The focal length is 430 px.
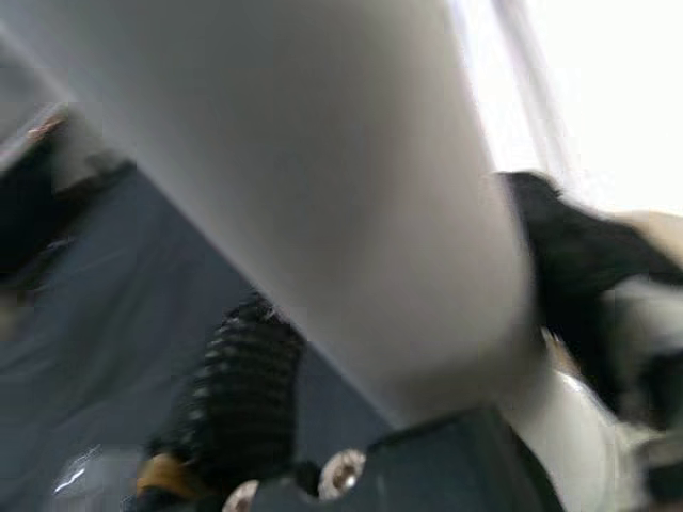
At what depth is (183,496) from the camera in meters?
0.080

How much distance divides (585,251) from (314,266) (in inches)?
1.94

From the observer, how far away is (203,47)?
0.045 m

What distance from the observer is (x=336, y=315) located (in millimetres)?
68

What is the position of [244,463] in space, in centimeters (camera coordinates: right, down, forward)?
(-1.9, 4.3, 8.7)

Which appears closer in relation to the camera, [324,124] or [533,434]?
[324,124]

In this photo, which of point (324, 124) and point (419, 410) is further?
point (419, 410)

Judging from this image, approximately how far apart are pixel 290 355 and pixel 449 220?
0.057 metres

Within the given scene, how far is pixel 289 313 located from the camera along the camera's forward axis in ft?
0.239

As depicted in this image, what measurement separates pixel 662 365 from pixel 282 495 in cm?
5.7

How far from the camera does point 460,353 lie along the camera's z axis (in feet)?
0.241

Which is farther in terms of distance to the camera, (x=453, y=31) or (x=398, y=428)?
(x=398, y=428)

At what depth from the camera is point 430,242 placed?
0.209 feet

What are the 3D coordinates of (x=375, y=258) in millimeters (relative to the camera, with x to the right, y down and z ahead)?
(5, 1, 62)

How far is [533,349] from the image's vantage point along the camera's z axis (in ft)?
0.267

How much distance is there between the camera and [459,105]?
2.43 inches

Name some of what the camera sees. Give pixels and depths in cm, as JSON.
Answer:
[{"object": "leg", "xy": [352, 213], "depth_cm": 5.8}]

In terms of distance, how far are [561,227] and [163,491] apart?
0.090 m
